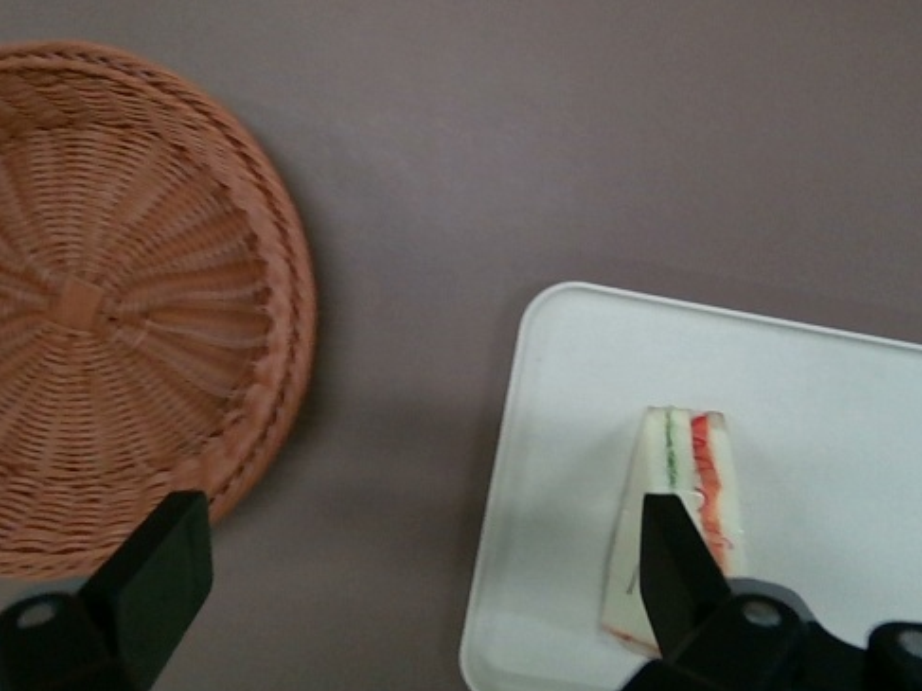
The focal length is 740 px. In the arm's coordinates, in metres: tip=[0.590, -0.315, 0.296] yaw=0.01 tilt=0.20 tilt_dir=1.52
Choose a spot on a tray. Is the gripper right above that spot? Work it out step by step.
Tray: pixel (911, 476)
Going straight down, the gripper lands at: (458, 367)
Offset right in the picture ≈ 0.282 m
Offset up in the picture ≈ -0.073 m
Picture right, in the arm's axes = (cos(yaw), sin(yaw)) = (cos(0.01), sin(0.01)) = (1.000, 0.010)
Picture up, in the arm's axes = (-sin(yaw), cos(yaw)) = (-0.010, 1.000)
Move = offset right × picture right + offset up × picture up = 0.282 × (1.000, 0.010) + (-0.073) × (-0.010, 1.000) = (0.283, -0.070) m
New position = tip + move = (0.590, -0.315) + (0.283, -0.070) = (0.873, -0.385) m
Distance to move = √(0.283² + (-0.070)²) = 0.292 m
Lined up (within 0.02 m)? 0.292 ≥ 0.02, so no
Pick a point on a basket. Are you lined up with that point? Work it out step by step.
Basket: pixel (95, 305)
Going straight down, the gripper lands at: (458, 367)
Offset right in the picture ≈ -0.214 m
Offset up in the picture ≈ 0.042 m
Picture right, in the arm's axes = (cos(yaw), sin(yaw)) = (cos(0.01), sin(0.01)) = (1.000, 0.010)
Picture up, in the arm's axes = (-sin(yaw), cos(yaw)) = (-0.010, 1.000)
Move = offset right × picture right + offset up × picture up = -0.214 × (1.000, 0.010) + 0.042 × (-0.010, 1.000) = (-0.214, 0.040) m
New position = tip + move = (0.590, -0.315) + (-0.214, 0.040) = (0.376, -0.275) m
Distance to move = √((-0.214)² + 0.040²) = 0.218 m
Lined up (within 0.02 m)? 0.218 ≥ 0.02, so no
